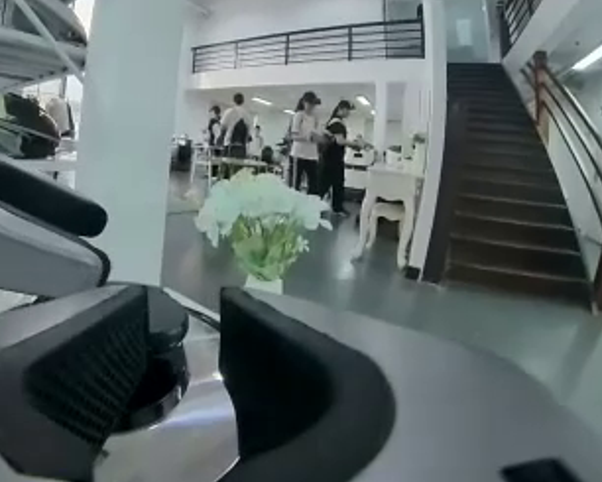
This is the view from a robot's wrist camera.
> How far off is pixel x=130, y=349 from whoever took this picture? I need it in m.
0.09 m
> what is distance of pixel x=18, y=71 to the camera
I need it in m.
0.89 m
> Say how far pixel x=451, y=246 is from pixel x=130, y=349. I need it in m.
2.80 m
